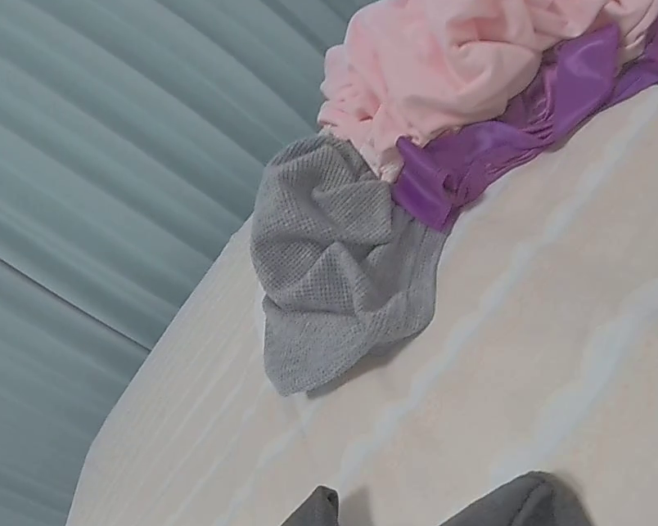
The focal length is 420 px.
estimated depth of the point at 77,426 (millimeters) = 1539
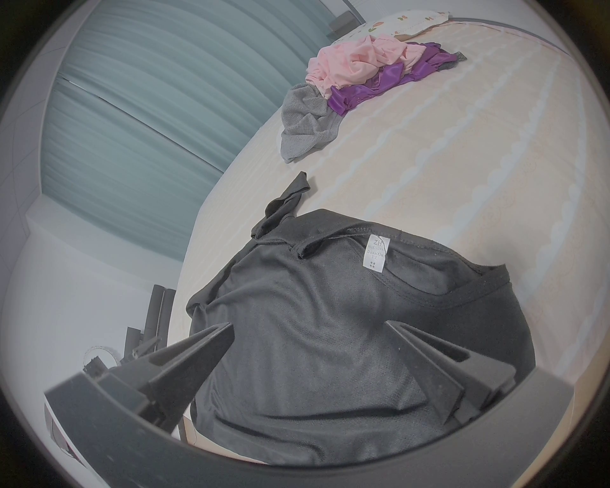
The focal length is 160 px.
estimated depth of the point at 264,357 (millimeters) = 182
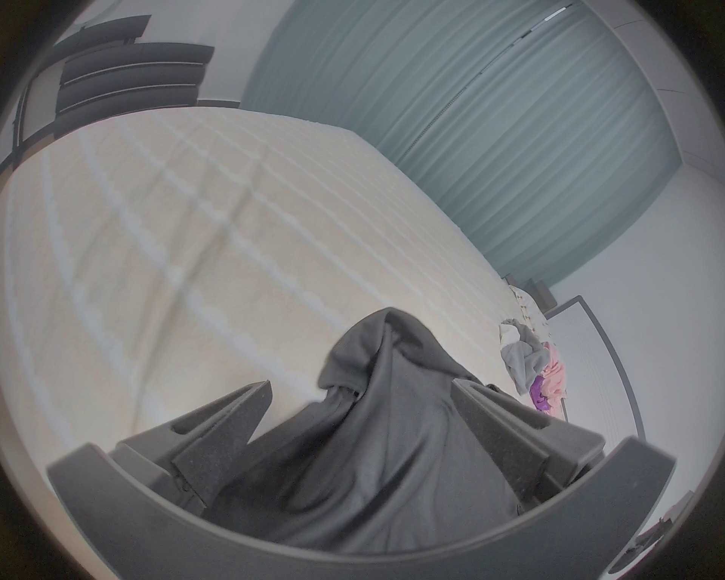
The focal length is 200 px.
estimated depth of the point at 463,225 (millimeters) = 1363
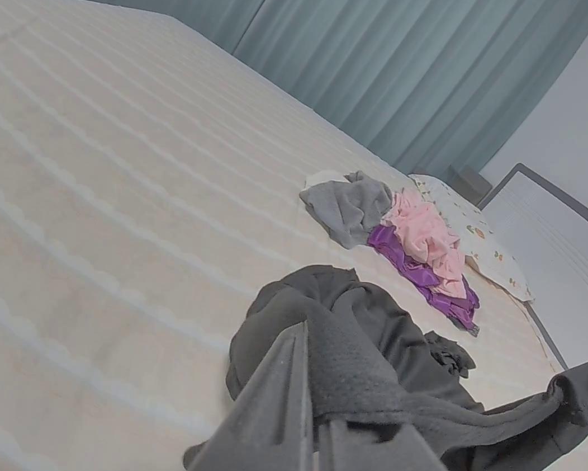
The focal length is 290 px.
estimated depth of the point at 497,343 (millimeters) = 585
